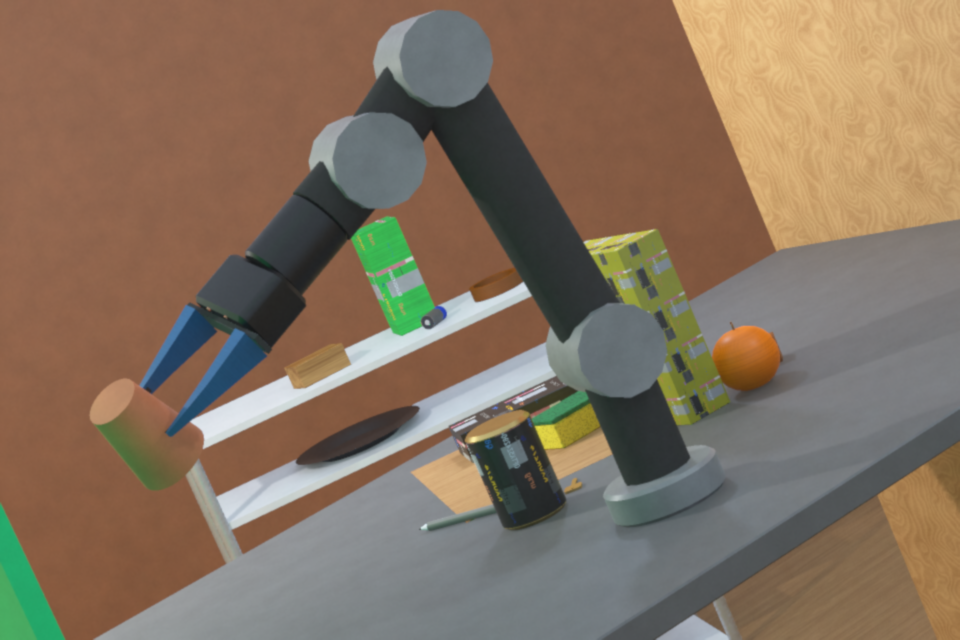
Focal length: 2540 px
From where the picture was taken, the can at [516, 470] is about 2.66 m away.
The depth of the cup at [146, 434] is 2.35 m.
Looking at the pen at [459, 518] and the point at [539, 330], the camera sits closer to the pen at [459, 518].
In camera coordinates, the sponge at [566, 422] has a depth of 2.97 m.
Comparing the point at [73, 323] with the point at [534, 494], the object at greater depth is the point at [73, 323].
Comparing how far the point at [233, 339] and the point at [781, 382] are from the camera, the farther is the point at [781, 382].
